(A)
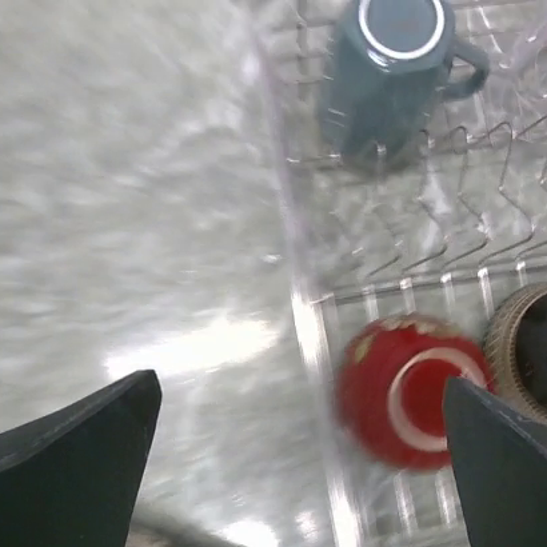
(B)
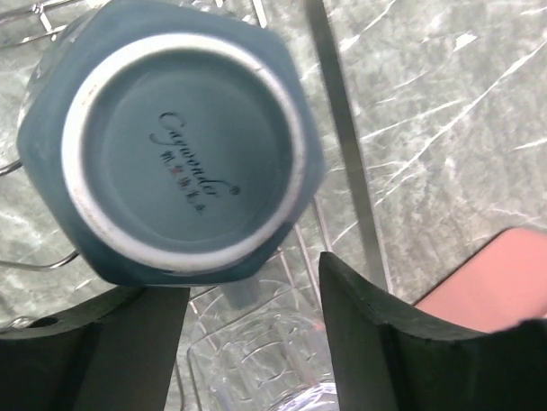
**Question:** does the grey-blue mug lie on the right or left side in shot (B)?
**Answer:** left

